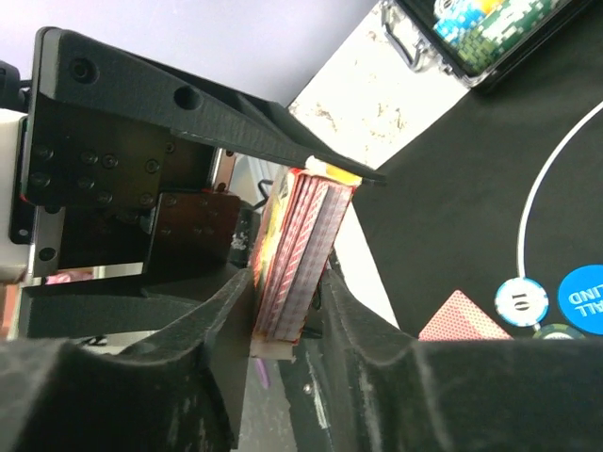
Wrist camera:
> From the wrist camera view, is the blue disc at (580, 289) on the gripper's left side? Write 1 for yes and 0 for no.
0
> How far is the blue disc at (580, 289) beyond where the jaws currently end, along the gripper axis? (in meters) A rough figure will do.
Counting only the direction the gripper points, the blue disc at (580, 289) is ahead of the jaw tips by 0.06 metres.
